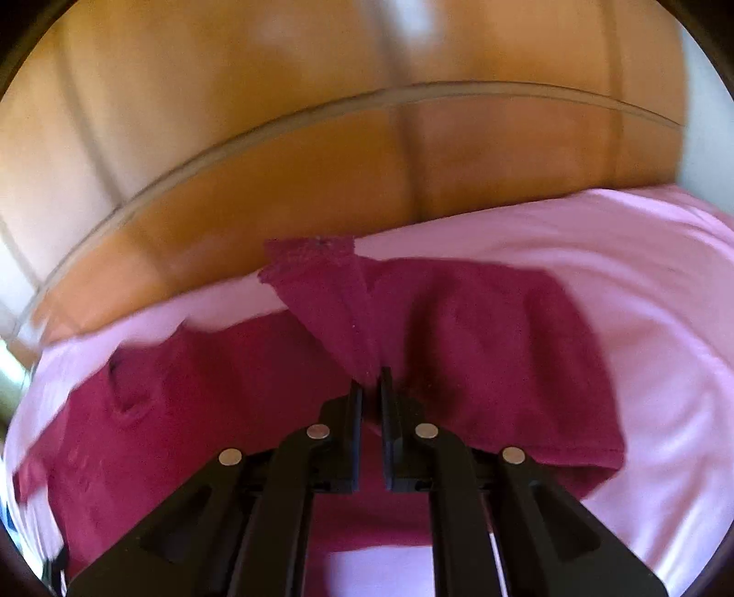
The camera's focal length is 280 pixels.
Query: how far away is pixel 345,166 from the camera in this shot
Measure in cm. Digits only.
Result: 32.0
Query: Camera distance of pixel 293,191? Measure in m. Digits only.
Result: 0.333
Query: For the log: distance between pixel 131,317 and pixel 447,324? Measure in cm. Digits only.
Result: 48.7
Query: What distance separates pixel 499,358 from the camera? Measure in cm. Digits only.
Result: 16.7
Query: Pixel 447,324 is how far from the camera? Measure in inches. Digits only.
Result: 7.1
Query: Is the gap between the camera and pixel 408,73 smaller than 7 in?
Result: No.
